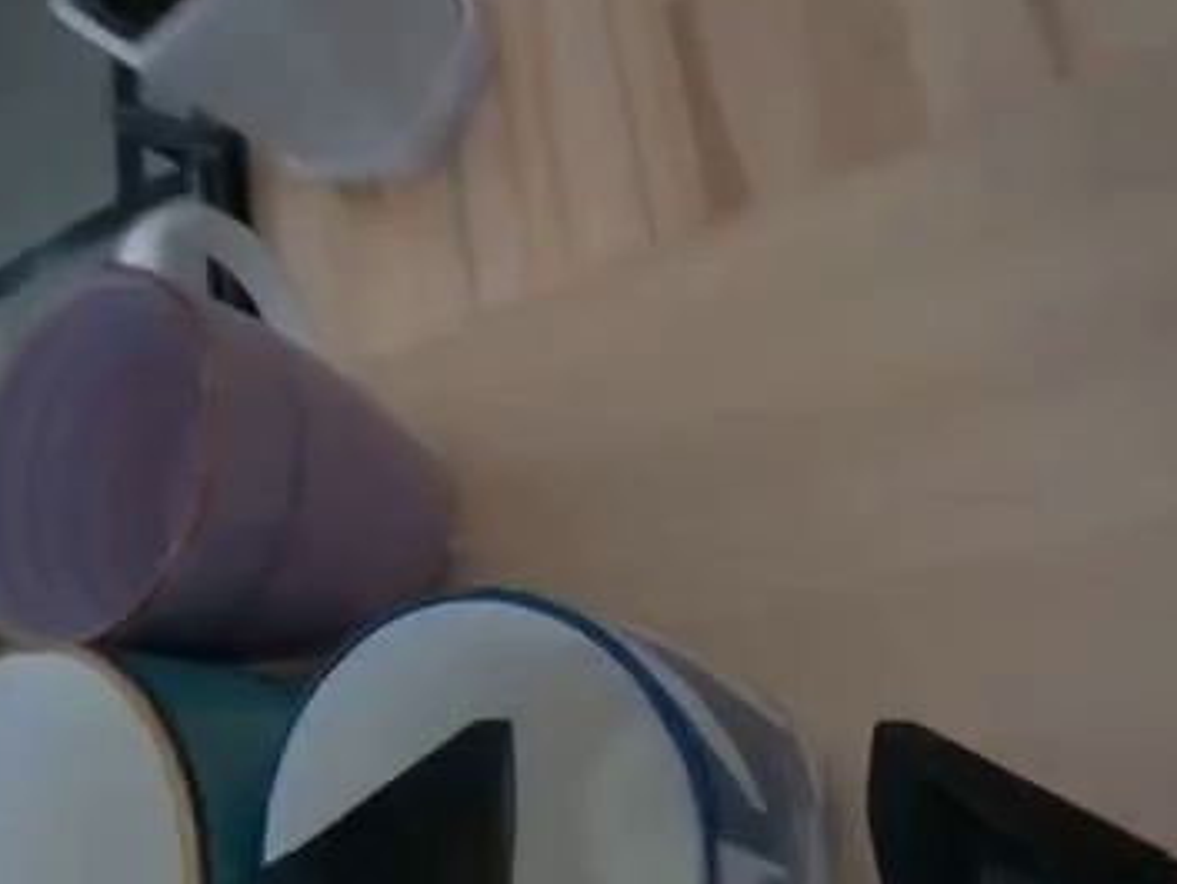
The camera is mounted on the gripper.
Once the picture is given a quarter turn to the right, is the blue-patterned white mug at pixel 668,798 positioned lower or higher than the lilac mug at pixel 201,498?

lower

Using clock directions with 12 straight ahead, is the lilac mug at pixel 201,498 nearer 9 o'clock or 3 o'clock for someone in front of the camera facing it?

3 o'clock

Assuming x increases rightward, does the teal mug at pixel 78,795 have a smaller x-coordinate than the image's centre pixel?

yes

